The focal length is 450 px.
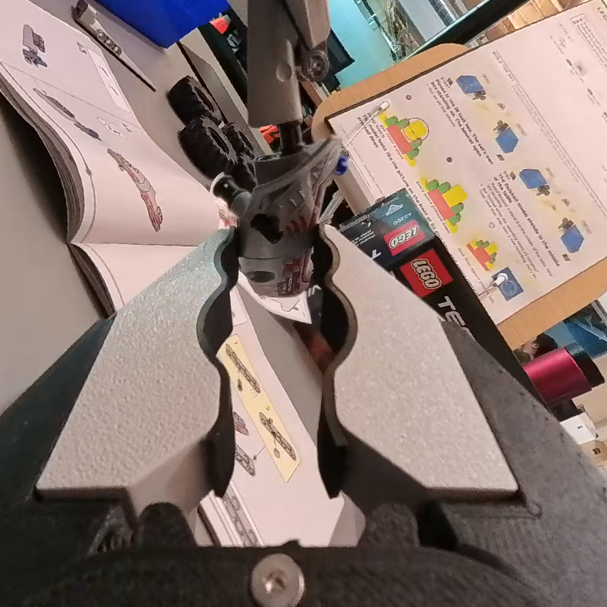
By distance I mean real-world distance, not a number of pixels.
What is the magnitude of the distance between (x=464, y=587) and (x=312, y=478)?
0.246 m

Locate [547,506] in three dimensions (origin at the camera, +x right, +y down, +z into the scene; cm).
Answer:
(3.3, 2.7, 6.6)

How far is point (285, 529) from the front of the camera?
0.774ft

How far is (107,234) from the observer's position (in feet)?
0.698

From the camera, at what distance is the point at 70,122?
21.8 cm

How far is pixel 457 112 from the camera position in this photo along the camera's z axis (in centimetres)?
51.5

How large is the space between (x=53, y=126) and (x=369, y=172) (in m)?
0.350

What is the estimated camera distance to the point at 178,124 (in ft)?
1.318

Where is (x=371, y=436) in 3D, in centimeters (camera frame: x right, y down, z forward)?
(1.0, 2.0, 7.3)

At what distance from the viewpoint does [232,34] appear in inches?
80.74

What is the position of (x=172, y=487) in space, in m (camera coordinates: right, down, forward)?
(-0.020, 0.027, 0.069)

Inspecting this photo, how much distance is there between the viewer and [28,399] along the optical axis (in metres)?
0.074

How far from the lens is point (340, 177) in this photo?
48.9 centimetres

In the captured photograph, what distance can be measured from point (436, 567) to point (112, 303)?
0.175 m

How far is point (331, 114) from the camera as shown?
48.9cm
